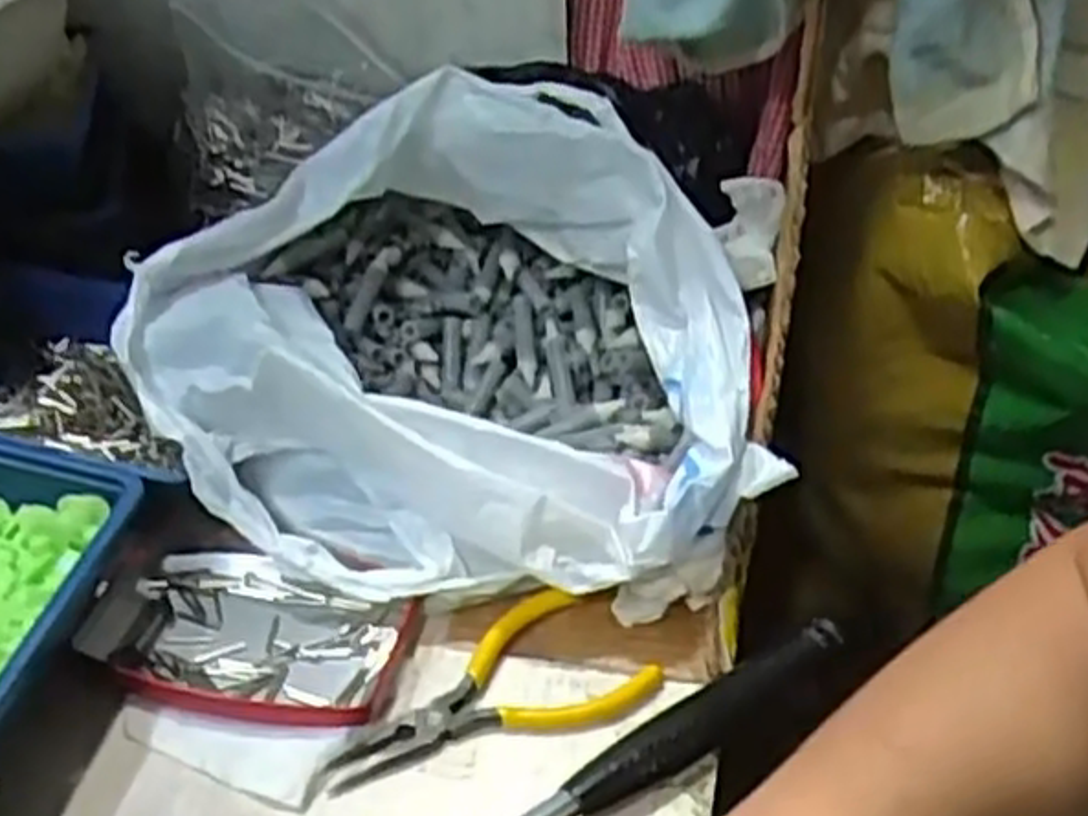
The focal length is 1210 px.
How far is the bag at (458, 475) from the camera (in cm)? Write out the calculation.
Edge pixels: (377, 102), (705, 598)
True size ≈ 25.5 cm
Apparent size = √((705 − 377)² + (598 − 102)²) = 595 px
Depth = focal length × true size ÷ apparent size = 1210 × 25.5 ÷ 595 = 51.9 cm
